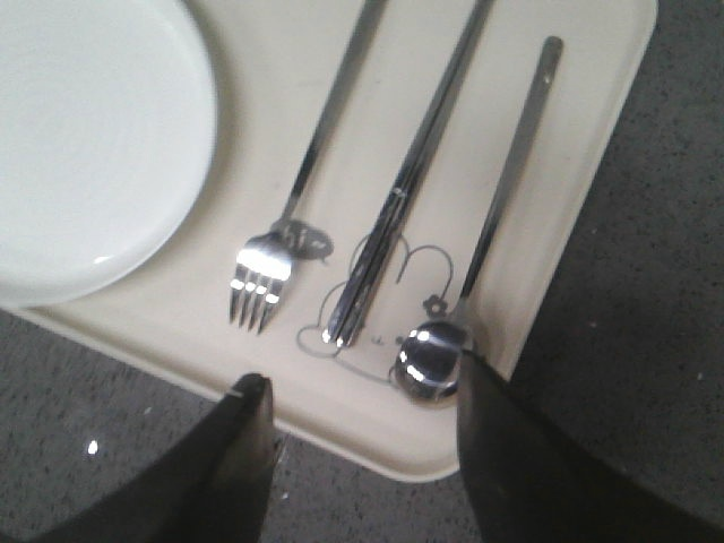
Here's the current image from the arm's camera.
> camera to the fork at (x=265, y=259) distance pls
26.7 centimetres
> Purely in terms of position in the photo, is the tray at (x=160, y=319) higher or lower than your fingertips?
higher
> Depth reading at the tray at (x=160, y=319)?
27.0 centimetres
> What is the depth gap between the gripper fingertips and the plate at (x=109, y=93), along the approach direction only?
18.4 centimetres
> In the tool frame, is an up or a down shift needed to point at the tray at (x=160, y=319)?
down
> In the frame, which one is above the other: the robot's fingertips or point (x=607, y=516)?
the robot's fingertips
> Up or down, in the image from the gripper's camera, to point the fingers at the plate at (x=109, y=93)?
up
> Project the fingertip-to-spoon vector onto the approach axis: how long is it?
12.4 centimetres
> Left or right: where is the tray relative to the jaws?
left
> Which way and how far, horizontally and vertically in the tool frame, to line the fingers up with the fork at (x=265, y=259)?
4.9 centimetres left / 2.3 centimetres down
